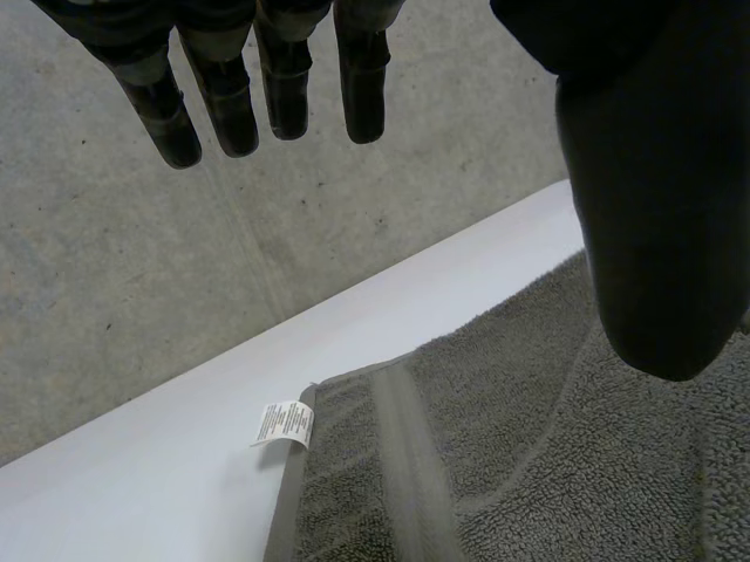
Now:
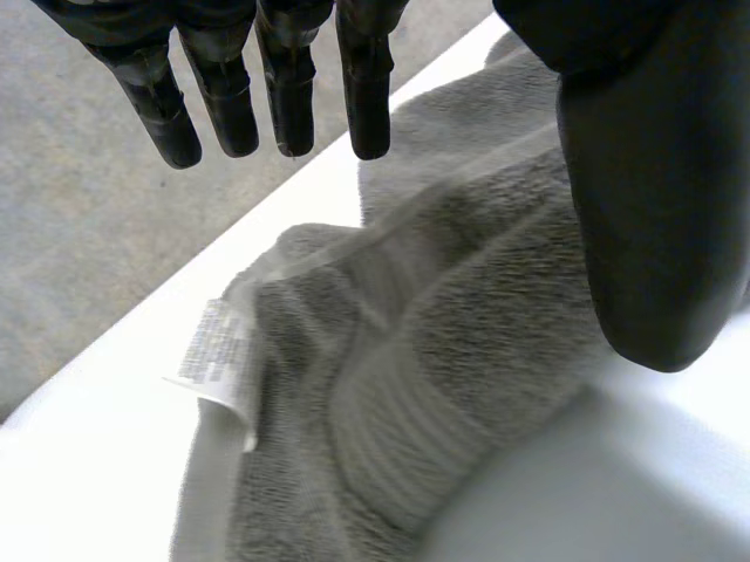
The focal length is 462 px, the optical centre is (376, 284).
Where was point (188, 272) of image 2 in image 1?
[103, 426]
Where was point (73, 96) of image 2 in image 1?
[45, 228]
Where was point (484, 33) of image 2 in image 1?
[456, 246]
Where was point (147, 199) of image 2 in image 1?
[85, 339]
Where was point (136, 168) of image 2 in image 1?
[86, 306]
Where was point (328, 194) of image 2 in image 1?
[275, 379]
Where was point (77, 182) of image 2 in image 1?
[16, 309]
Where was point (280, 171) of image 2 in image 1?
[236, 334]
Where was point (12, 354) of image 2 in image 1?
out of view
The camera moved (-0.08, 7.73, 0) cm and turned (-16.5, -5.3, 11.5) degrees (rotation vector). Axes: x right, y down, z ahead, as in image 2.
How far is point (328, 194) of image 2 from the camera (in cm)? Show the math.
Same point in image 1: (275, 379)
Lens distortion: small
Corrected for the turn = (275, 379) rotated by (16.5, 5.3, -11.5) degrees = (328, 258)
Parallax in y = 258 - 194 = 64 px
Pixels from centre = 258 - 284 = -26 px
Depth = (focal length * move down - pixels from centre * move ahead) / parallax = (462 * 7.73 - (-26) * 0) / 64 = (3571.26 - 0) / 64 = 3571.26 / 64 = 55.8 cm
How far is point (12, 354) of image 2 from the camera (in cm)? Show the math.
Same point in image 1: out of view, so can't triangulate
Depth by eye ~ 58.1 cm
